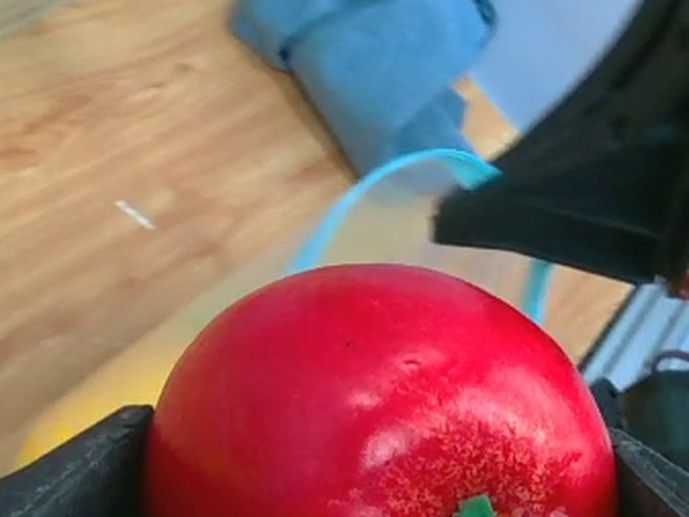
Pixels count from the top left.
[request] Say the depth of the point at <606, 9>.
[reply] approx. 71.6 centimetres
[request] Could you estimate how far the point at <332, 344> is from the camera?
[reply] approx. 11.2 centimetres
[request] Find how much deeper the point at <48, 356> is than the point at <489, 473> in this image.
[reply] approx. 33.5 centimetres
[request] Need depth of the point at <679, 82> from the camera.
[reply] approx. 21.6 centimetres
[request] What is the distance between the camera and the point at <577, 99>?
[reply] approx. 25.8 centimetres
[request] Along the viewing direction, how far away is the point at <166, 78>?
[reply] approx. 57.6 centimetres
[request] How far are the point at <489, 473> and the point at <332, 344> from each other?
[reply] approx. 2.8 centimetres
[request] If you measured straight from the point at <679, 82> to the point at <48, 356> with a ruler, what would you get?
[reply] approx. 35.3 centimetres
